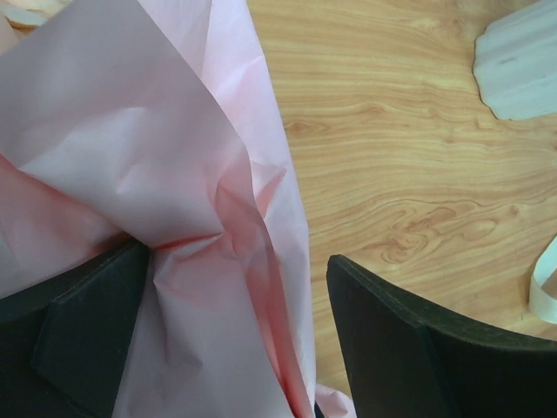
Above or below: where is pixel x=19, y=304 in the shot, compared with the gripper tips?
Below.
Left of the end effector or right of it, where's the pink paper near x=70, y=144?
Left.
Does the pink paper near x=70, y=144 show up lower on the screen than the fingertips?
No.
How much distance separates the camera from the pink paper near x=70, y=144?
12.6 cm.
